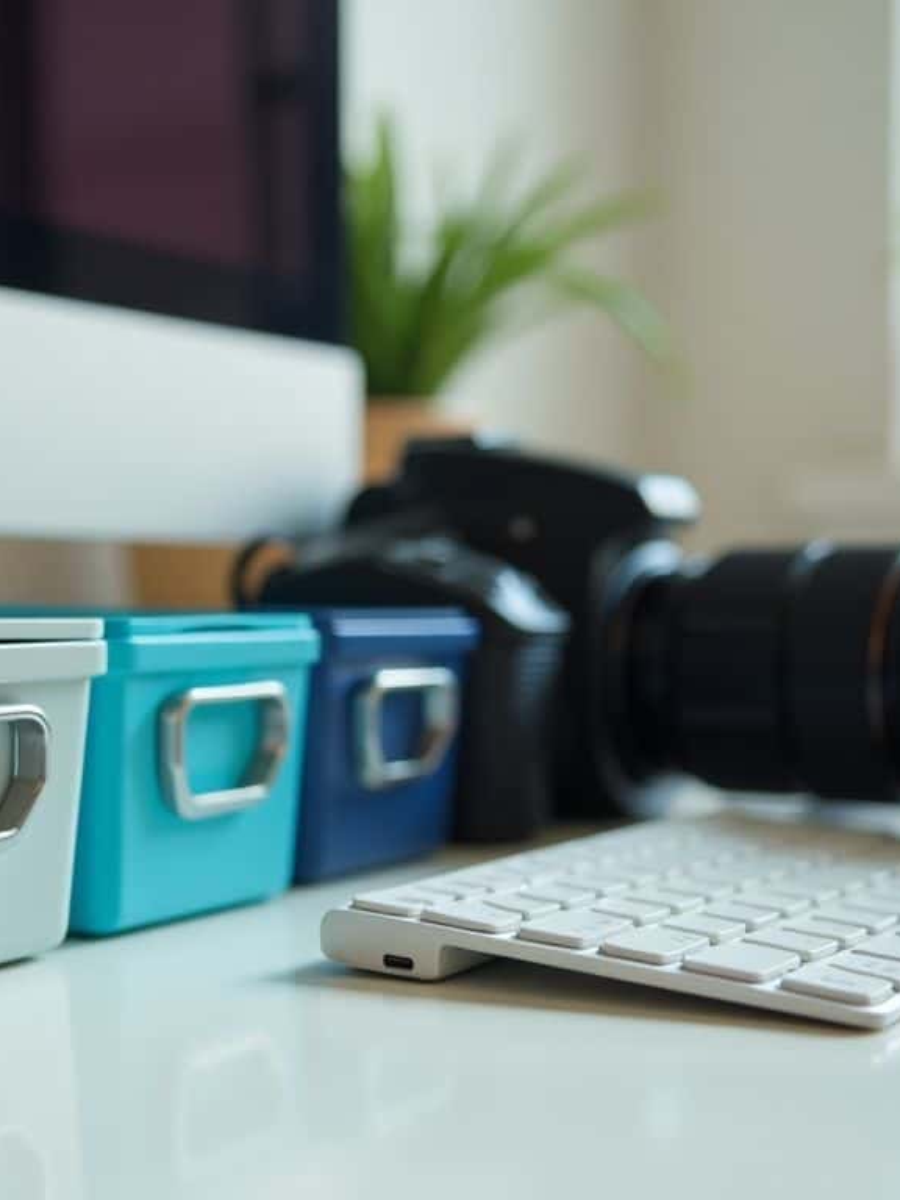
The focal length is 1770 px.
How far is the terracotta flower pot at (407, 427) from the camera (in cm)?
116.8
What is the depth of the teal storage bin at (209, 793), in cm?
56.3
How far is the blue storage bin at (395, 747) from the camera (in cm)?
67.3
